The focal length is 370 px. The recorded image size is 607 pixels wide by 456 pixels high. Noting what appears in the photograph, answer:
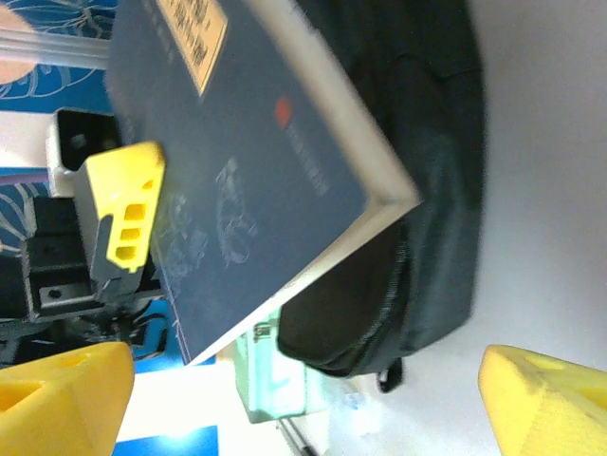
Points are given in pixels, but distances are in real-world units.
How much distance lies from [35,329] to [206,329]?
0.18 metres

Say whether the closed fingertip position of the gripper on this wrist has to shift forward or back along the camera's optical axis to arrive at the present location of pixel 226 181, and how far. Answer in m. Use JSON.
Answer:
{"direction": "forward", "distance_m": 0.034}

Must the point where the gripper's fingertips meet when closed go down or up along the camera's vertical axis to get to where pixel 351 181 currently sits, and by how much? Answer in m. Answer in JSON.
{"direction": "up", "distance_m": 0.044}

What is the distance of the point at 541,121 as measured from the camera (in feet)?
0.66

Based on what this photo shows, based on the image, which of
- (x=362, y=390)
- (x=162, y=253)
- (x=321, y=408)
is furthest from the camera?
(x=321, y=408)

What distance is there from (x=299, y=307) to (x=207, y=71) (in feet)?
0.83

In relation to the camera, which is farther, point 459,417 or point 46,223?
point 459,417

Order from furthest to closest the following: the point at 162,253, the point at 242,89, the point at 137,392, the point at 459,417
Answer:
the point at 137,392
the point at 459,417
the point at 162,253
the point at 242,89

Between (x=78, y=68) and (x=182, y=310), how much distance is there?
78.8cm

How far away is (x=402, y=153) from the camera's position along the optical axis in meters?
0.21

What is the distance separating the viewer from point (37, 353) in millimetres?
266

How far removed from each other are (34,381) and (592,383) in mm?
108

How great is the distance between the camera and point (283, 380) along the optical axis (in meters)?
0.59

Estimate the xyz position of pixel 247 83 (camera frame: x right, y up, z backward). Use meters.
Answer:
(-0.016, 0.043, -0.113)

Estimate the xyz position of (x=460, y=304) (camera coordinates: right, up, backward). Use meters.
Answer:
(0.105, -0.051, -0.243)

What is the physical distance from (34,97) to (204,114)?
78.4 centimetres

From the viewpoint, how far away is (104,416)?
0.08m

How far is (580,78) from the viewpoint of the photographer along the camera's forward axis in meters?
0.18

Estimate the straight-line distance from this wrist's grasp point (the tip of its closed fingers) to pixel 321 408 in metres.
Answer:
0.51

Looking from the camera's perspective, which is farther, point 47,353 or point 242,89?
point 47,353

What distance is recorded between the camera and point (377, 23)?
0.23 metres

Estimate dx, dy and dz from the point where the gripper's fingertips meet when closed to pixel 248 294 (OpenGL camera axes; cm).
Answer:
(-1.9, 1.2, -2.9)

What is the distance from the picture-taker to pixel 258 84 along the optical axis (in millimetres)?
108

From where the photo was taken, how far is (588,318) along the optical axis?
17.9 centimetres

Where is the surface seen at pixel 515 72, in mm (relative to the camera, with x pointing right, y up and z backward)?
(126, 90, -215)

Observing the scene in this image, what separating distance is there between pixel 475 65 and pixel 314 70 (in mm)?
185
